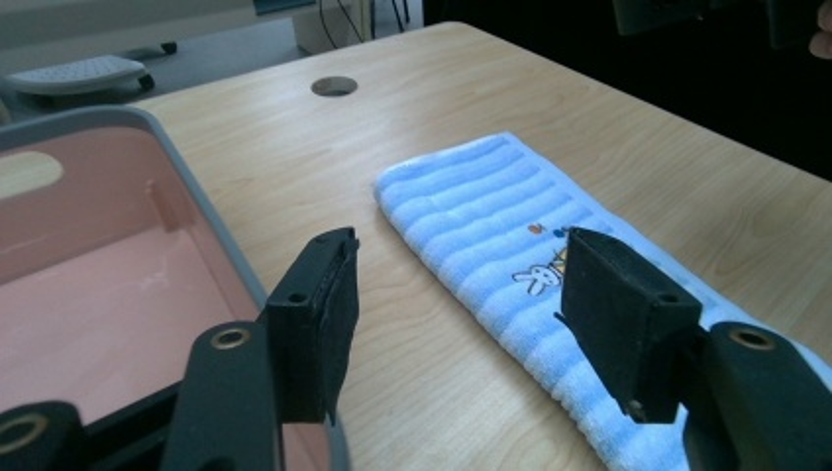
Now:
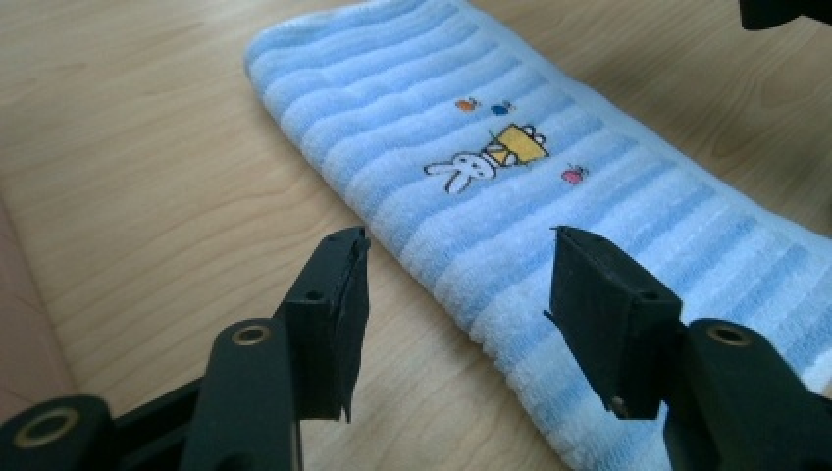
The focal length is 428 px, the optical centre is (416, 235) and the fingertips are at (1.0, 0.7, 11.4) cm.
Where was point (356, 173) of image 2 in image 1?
[466, 277]
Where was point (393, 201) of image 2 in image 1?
[494, 298]
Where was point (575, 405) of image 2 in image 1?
[627, 442]
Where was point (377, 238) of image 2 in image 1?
[481, 323]
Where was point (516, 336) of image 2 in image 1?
[585, 395]
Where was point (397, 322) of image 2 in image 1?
[496, 384]
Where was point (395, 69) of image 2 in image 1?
[482, 198]
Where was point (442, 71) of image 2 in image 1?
[516, 202]
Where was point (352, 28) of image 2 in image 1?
[449, 166]
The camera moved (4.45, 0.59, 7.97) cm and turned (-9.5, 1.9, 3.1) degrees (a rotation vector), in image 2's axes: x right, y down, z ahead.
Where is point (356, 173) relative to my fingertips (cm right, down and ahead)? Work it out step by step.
Same point in image 1: (466, 277)
Lens distortion: small
With the camera's turn undone = (466, 277) rotated by (9.5, -1.9, -3.1) degrees = (452, 203)
Shift in x = 452 - 356 = 96 px
Pixels from centre = 452 - 416 = 36 px
Depth = (focal length * move right - pixels from centre * move ahead) / shift = (428 * 4.45 - 36 * 7.97) / 96 = (1904.6 - 286.92) / 96 = 1617.68 / 96 = 16.9 cm
Right of the camera = (x - centre x) * depth / focal length = (356 - 416) * 16.9 / 428 = -2.4 cm
Down from the camera = (y - centre y) * depth / focal length = (173 - 235) * 16.9 / 428 = -2.4 cm
From the fingertips = (right, down, depth) - fingertips = (-2.4, -2.4, 16.9) - (1.0, 0.7, 11.4) = (-3.4, -3.1, 5.5) cm
Between the fingers? no
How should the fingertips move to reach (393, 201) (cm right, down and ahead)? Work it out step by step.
Same point in image 1: (494, 298)
Lens distortion: small
With the camera's turn undone = (494, 298) rotated by (9.5, -1.9, -3.1) degrees = (480, 223)
Shift in x = 480 - 393 = 87 px
Pixels from centre = 480 - 416 = 64 px
Depth = (focal length * move right - pixels from centre * move ahead) / shift = (428 * 4.45 - 64 * 7.97) / 87 = (1904.6 - 510.08) / 87 = 1394.52 / 87 = 16.0 cm
Right of the camera = (x - centre x) * depth / focal length = (393 - 416) * 16.0 / 428 = -0.9 cm
Down from the camera = (y - centre y) * depth / focal length = (201 - 235) * 16.0 / 428 = -1.3 cm
From the fingertips = (right, down, depth) - fingertips = (-0.9, -1.3, 16.0) - (1.0, 0.7, 11.4) = (-1.9, -2.0, 4.6) cm
Between the fingers? no
